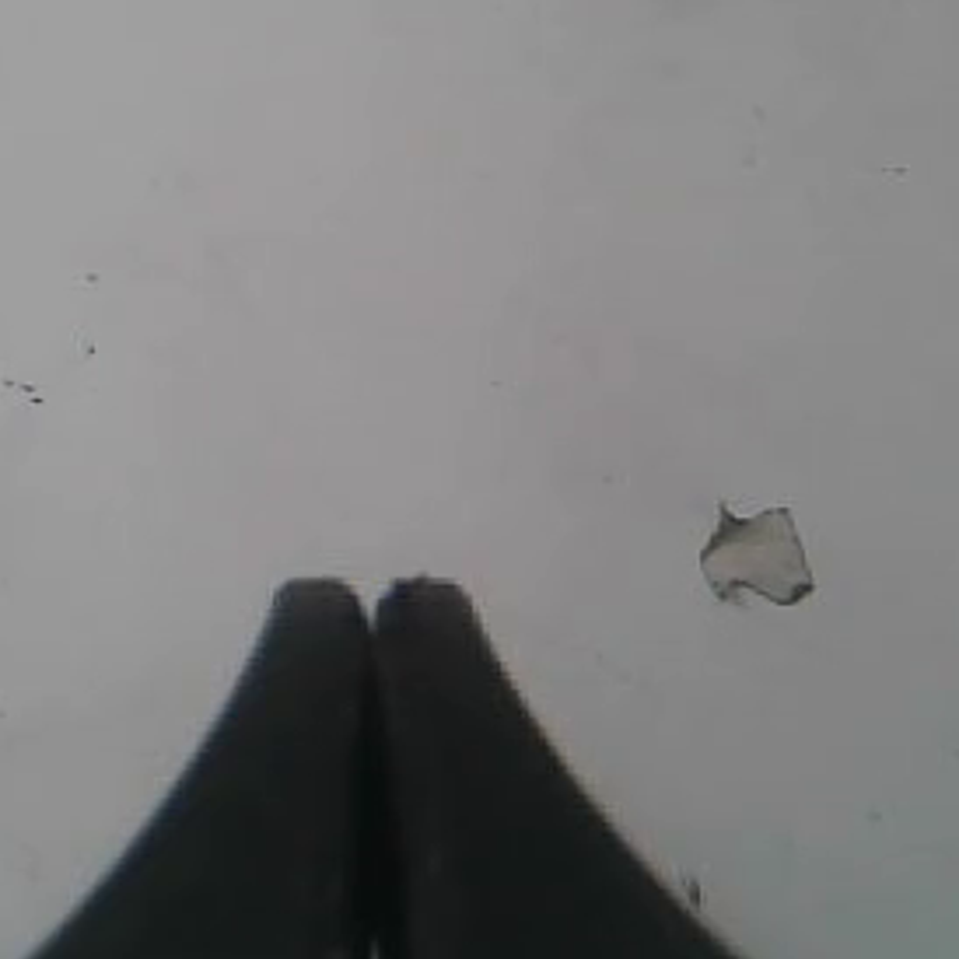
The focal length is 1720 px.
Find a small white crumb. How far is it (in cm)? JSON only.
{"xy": [757, 558], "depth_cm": 30.8}
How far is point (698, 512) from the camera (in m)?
0.31
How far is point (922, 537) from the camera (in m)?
0.32
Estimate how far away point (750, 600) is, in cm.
30.1
